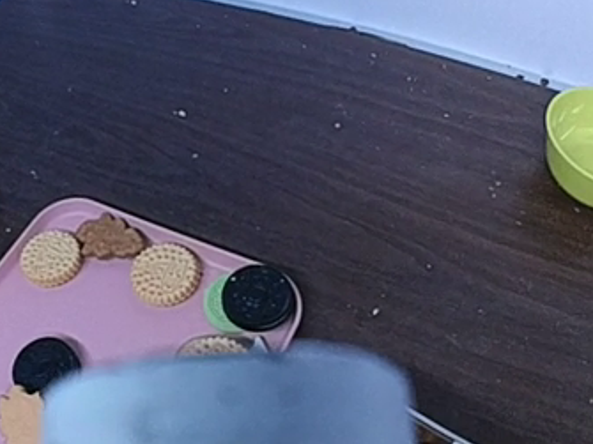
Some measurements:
<question>Would pulling the pink tray at column 98, row 313 to the left bring it closer to the centre of the photo?</question>
<answer>no</answer>
<question>Hit the tan cookie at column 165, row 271 sideways toward the nearest side edge of the frame. Which way is that, right or left?</question>
<answer>left</answer>
<question>Which way should the camera turn, right or left, for the pink tray at column 98, row 313 to still be visible after whatever is at the centre of the current view has left the frame?</question>
<answer>left</answer>
<question>If this photo were rotated 90 degrees counterclockwise, would the tan cookie end up nearer the top or bottom?</question>
<answer>bottom</answer>
